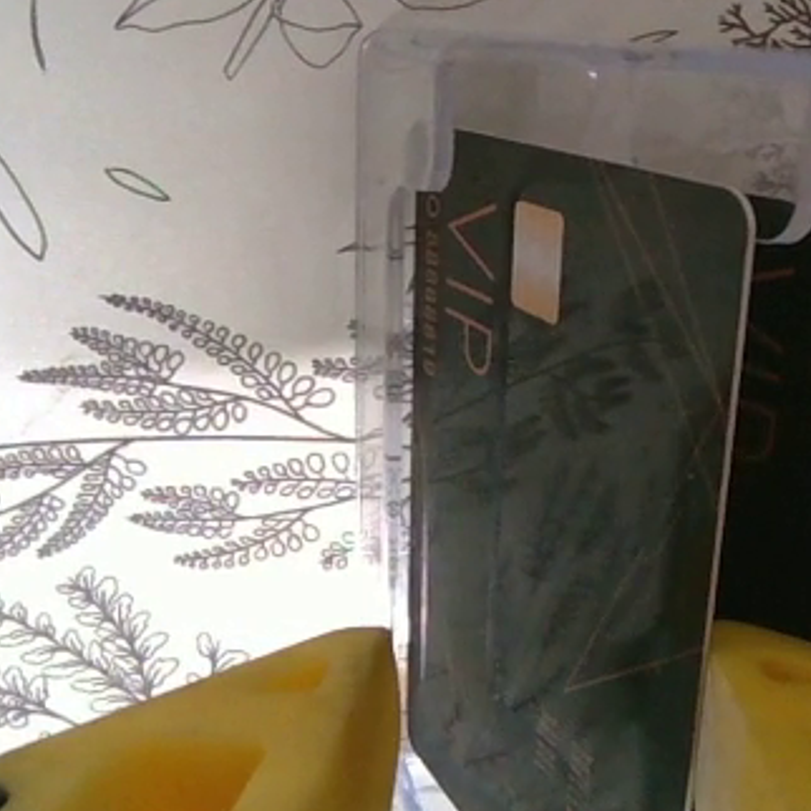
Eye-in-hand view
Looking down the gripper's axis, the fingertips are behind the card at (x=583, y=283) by 0.01 meters.
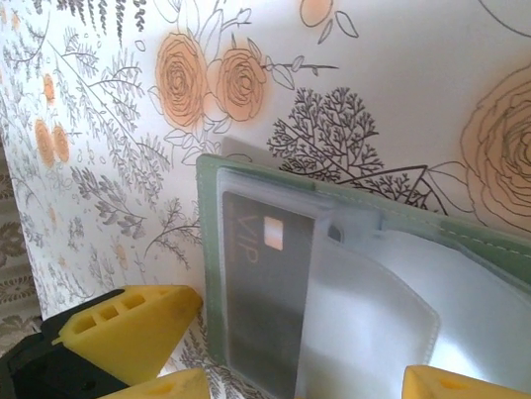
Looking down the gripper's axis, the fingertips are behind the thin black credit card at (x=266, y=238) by 0.06 meters.
